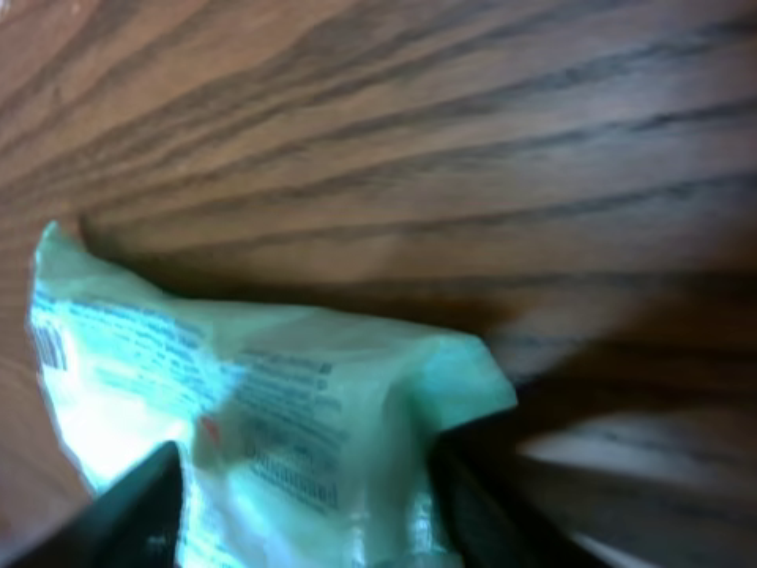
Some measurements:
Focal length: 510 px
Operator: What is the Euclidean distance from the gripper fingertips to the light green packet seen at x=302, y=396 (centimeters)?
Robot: 1.9
